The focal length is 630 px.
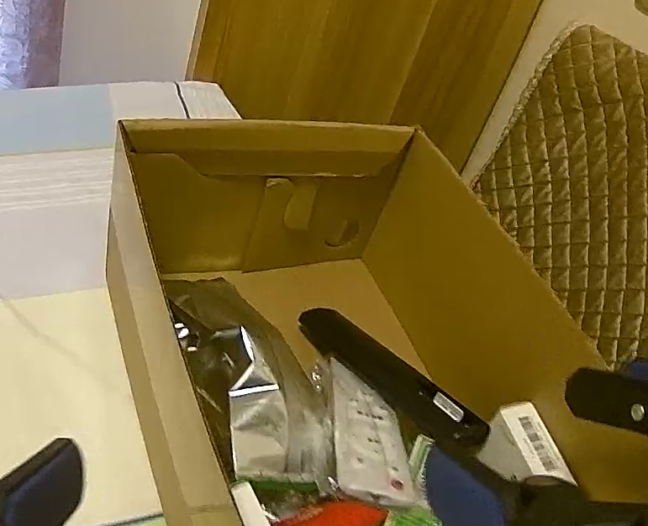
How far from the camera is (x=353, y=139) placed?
0.394 meters

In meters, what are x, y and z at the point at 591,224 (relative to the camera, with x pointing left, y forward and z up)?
(-0.329, 0.725, 0.051)

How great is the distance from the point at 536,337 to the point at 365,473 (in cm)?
12.4

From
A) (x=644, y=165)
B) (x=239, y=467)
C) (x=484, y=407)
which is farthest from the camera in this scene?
(x=644, y=165)

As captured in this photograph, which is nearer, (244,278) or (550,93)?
(244,278)

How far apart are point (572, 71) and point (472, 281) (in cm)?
48.5

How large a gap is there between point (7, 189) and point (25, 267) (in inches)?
3.60

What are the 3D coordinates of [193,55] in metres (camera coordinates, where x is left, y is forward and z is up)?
(0.138, 0.655, 0.229)

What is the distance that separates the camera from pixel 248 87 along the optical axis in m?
0.703

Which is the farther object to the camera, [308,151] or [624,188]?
[624,188]

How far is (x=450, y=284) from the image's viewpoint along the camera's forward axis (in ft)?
1.299

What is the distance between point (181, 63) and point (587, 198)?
0.509 meters

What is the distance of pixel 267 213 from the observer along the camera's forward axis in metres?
0.413

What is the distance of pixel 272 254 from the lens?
0.441m

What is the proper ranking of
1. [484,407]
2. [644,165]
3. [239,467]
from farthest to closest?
[644,165], [484,407], [239,467]

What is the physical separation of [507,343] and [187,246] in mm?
213

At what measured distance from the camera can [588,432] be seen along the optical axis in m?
0.295

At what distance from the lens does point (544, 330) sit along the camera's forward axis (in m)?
0.327

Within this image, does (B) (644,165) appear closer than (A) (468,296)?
No

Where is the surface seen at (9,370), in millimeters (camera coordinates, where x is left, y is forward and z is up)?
(190, 344, -63)

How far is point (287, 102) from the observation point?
0.743m

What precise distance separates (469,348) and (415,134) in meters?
0.145

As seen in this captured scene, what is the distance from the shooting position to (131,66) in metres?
0.857
